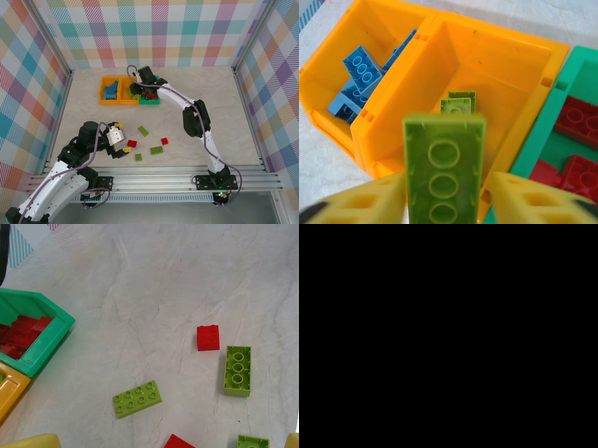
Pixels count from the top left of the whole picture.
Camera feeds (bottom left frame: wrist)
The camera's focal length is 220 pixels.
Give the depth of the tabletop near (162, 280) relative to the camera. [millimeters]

437 mm.

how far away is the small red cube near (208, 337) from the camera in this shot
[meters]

0.319 m.

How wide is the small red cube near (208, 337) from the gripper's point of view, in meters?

0.032 m.

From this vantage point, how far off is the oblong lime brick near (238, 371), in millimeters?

278 mm.

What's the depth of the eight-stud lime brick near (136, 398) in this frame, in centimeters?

30.2 cm.

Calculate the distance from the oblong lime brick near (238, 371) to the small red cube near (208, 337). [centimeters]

6.8 cm.

